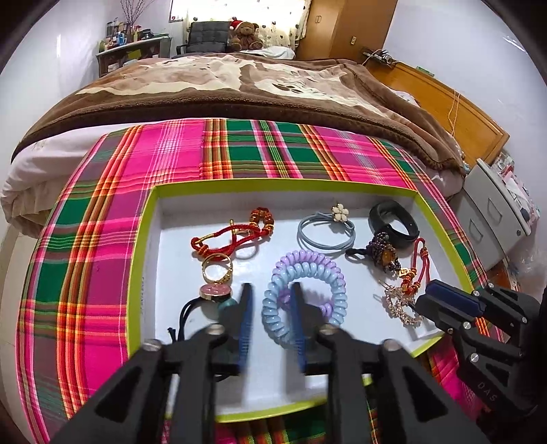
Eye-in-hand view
Using depth, how far is the cream flower at x=340, y=213 from the lime-green-rimmed shallow cardboard tray at x=143, y=246? Reply in plain English. Answer: Close to 156 millimeters.
Using depth, how far is the pink disc charm at x=215, y=291 from pixel x=307, y=405? Reply in plain English. Answer: Close to 83 millimeters.
Using depth, how far is pixel x=382, y=290 from pixel x=239, y=56? Reply in plain English. Answer: Close to 1703 millimeters.
Using depth, how far is pixel x=333, y=329 from pixel x=192, y=171? Reply in plain English. Answer: Close to 193 millimeters.
Using depth, how far is pixel x=228, y=106 from pixel x=173, y=279? Reply in plain English. Answer: Close to 381 millimeters.
